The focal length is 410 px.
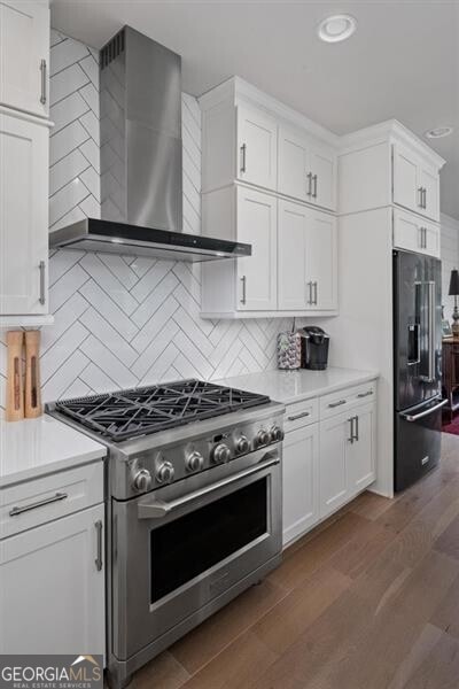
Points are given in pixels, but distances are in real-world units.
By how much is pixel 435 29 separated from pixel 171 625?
2.87 meters

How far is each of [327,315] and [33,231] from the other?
2.18m

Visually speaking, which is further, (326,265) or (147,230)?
(326,265)

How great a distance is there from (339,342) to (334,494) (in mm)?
1175

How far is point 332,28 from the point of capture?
1.91 meters

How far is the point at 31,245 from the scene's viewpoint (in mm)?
1600

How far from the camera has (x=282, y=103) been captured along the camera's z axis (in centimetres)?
258

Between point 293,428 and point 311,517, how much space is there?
60 centimetres

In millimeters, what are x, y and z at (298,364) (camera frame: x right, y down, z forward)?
(530, 153, 3096)

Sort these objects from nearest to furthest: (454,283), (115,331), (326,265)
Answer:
(115,331) → (326,265) → (454,283)

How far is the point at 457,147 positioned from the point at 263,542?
337 cm

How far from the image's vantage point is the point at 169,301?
2406 millimetres

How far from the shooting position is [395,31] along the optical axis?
194 centimetres

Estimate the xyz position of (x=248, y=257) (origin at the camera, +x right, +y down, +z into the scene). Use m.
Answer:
(0.11, -0.52, 2.45)

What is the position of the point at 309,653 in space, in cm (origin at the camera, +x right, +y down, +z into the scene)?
(32, 126, 165)

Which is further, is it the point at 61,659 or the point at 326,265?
the point at 326,265

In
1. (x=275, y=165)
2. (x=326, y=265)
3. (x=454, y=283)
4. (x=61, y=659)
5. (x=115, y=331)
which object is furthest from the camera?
(x=454, y=283)

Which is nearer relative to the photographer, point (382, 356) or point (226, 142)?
point (226, 142)

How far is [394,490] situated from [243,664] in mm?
1794

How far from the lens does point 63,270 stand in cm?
197

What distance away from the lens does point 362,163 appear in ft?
9.86

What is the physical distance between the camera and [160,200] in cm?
201

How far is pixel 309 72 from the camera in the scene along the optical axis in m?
2.27
